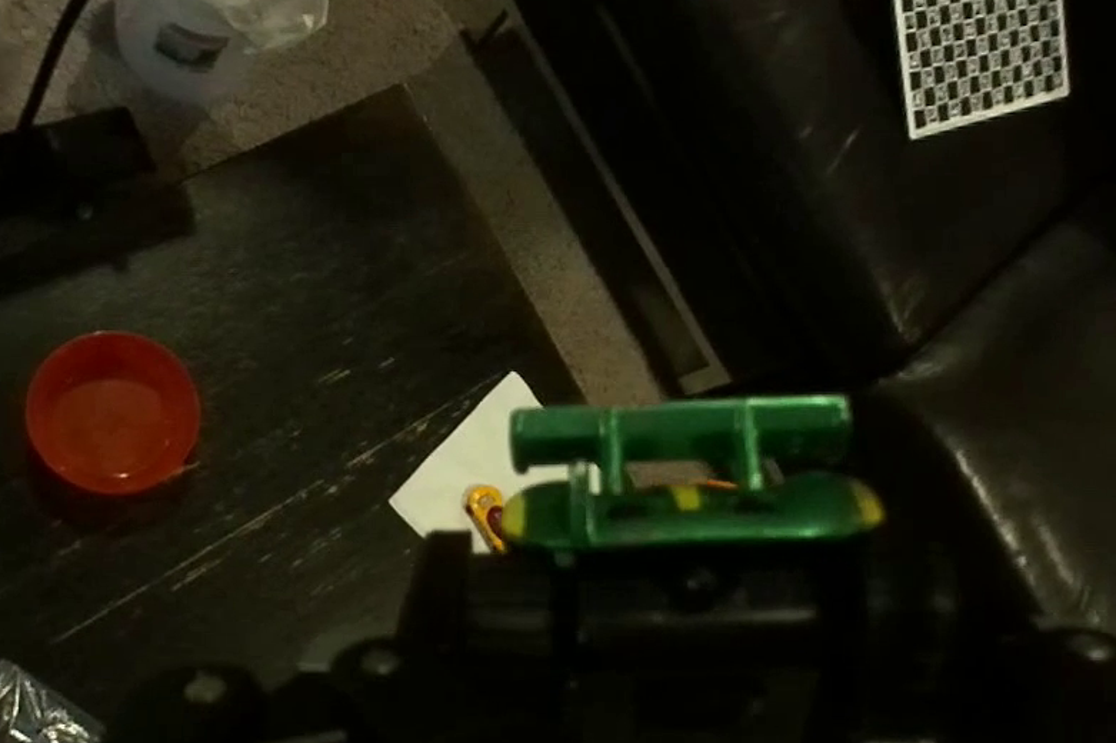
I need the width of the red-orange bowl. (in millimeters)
125 millimetres
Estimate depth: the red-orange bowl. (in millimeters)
813 millimetres
